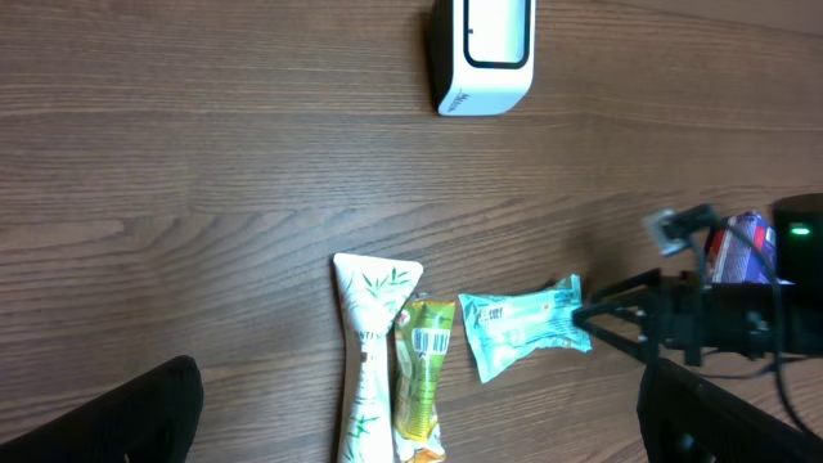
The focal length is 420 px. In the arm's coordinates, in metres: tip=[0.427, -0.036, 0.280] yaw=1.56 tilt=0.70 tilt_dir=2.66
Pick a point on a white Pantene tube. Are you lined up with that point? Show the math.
White Pantene tube: at (376, 281)
Where the gripper would land if lowered straight down: (291, 319)
Error right in the picture ≈ 0.068 m
Error up in the picture ≈ 0.034 m
Picture right, in the arm's axes = (cos(yaw), sin(yaw)) = (cos(1.56), sin(1.56)) = (0.011, 1.000)
Picture up, in the arm's axes = (-sin(yaw), cos(yaw)) = (-1.000, 0.011)
Move = error right × picture right + error up × picture up = 0.068 × (0.011, 1.000) + 0.034 × (-1.000, 0.011) = (-0.033, 0.068) m
Goal = tip + move = (0.427, -0.036) + (-0.033, 0.068) = (0.394, 0.032) m
Length of the move = √((-0.033)² + 0.068²) = 0.076 m
Lined up (within 0.02 m)? 0.076 ≥ 0.02, so no
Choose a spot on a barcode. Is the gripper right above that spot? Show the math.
Barcode: at (430, 338)
Where the gripper would land if lowered straight down: (291, 319)
Error right in the picture ≈ 0.105 m
Error up in the picture ≈ -0.014 m
Picture right, in the arm's axes = (cos(yaw), sin(yaw)) = (cos(1.56), sin(1.56)) = (0.011, 1.000)
Picture up, in the arm's axes = (-sin(yaw), cos(yaw)) = (-1.000, 0.011)
Move = error right × picture right + error up × picture up = 0.105 × (0.011, 1.000) + (-0.014) × (-1.000, 0.011) = (0.015, 0.105) m
Goal = tip + move = (0.427, -0.036) + (0.015, 0.105) = (0.442, 0.069) m
Length of the move = √(0.015² + 0.105²) = 0.106 m
Lined up (within 0.02 m)? 0.106 ≥ 0.02, so no
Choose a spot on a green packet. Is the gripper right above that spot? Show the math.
Green packet: at (521, 323)
Where the gripper would land if lowered straight down: (291, 319)
Error right in the picture ≈ 0.216 m
Error up in the picture ≈ -0.005 m
Picture right, in the arm's axes = (cos(yaw), sin(yaw)) = (cos(1.56), sin(1.56)) = (0.011, 1.000)
Picture up, in the arm's axes = (-sin(yaw), cos(yaw)) = (-1.000, 0.011)
Move = error right × picture right + error up × picture up = 0.216 × (0.011, 1.000) + (-0.005) × (-1.000, 0.011) = (0.007, 0.216) m
Goal = tip + move = (0.427, -0.036) + (0.007, 0.216) = (0.434, 0.180) m
Length of the move = √(0.007² + 0.216²) = 0.216 m
Lined up (within 0.02 m)? 0.216 ≥ 0.02, so no
